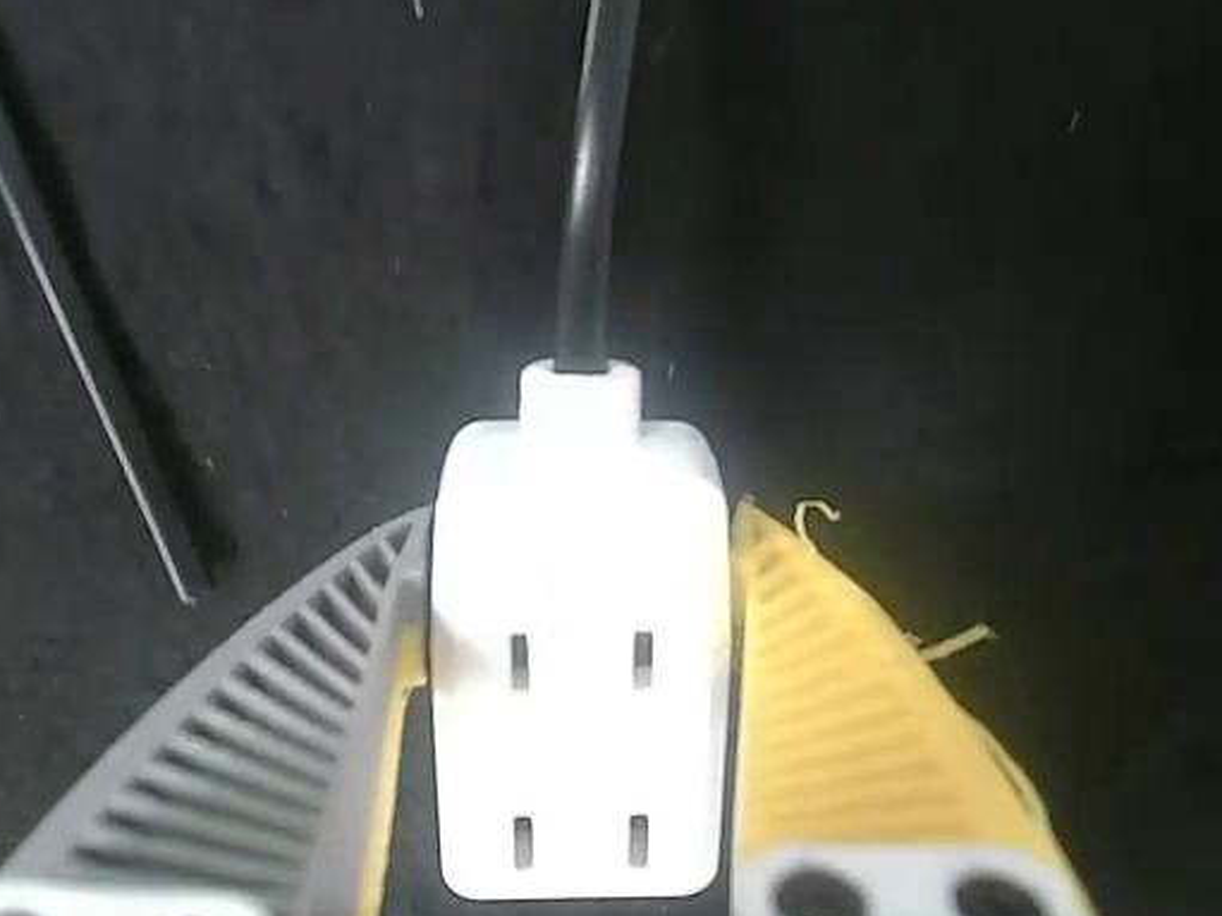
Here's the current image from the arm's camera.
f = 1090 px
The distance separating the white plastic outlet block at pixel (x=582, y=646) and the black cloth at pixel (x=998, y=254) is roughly 8 cm.
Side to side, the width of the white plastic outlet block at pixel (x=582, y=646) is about 3 cm.
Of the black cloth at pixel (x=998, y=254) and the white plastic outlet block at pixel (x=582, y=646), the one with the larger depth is the black cloth.
